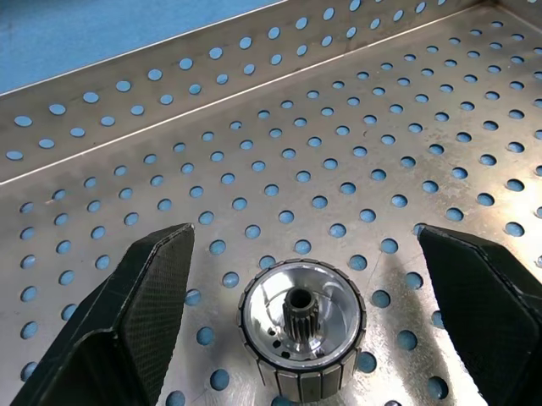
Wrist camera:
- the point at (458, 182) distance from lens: 145 millimeters
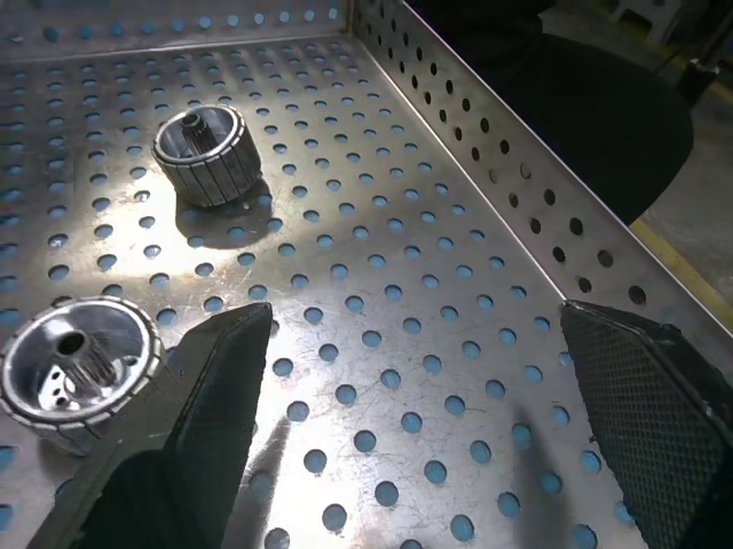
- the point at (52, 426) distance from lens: 117 millimeters
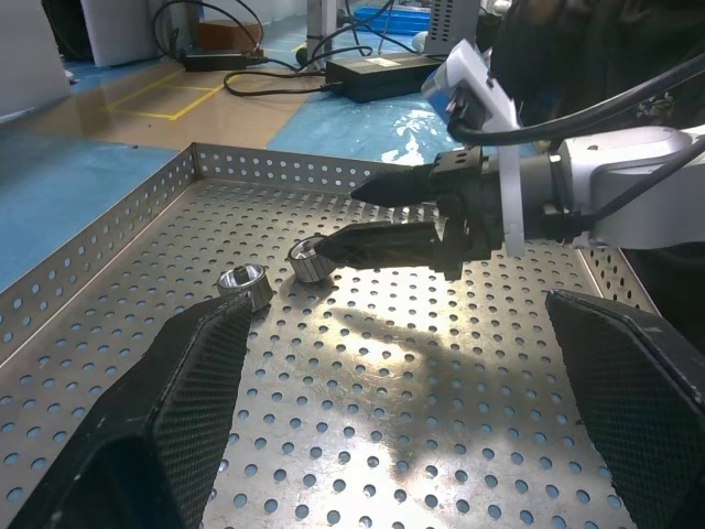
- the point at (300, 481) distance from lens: 211 millimeters
